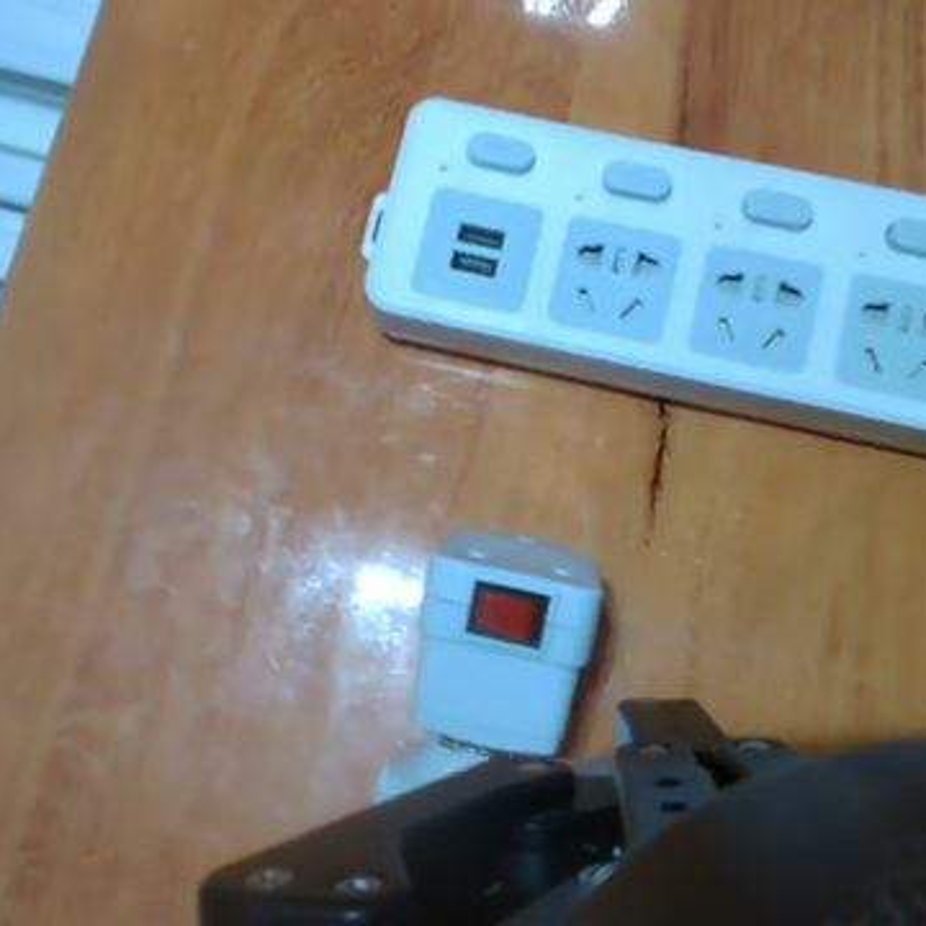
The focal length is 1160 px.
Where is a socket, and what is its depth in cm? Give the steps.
Location: (610, 297)
Edges: (558, 267), (668, 291)
Size in pixels = √((668 − 558)² + (291 − 267)²) = 113 px
True size ≈ 3.3 cm
Depth = focal length × true size ÷ size in pixels = 1160 × 3.3 ÷ 113 = 33.9 cm
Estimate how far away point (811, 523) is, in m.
0.358
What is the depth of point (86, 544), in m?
0.367
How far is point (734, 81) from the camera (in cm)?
38.8
